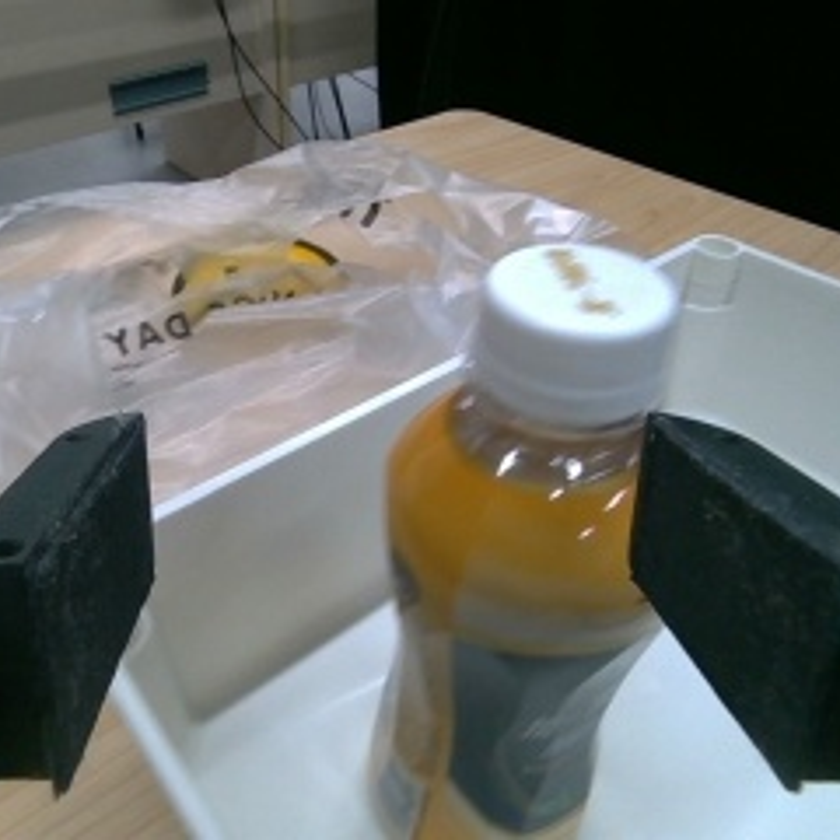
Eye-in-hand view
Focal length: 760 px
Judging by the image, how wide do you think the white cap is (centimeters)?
2.8 cm
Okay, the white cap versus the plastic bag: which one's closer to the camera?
the white cap
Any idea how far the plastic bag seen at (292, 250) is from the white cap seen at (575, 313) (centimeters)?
30.1 cm
